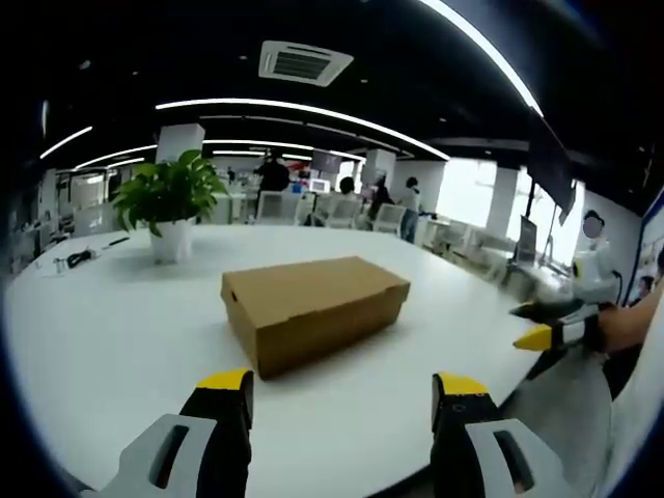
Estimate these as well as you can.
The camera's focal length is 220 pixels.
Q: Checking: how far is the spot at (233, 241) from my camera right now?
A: 77.7 centimeters.
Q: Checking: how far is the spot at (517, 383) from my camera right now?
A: 27.3 centimeters.
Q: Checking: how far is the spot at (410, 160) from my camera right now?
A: 559.6 centimeters.
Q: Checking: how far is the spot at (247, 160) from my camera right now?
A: 507.5 centimeters.
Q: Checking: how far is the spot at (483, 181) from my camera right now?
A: 388.4 centimeters.
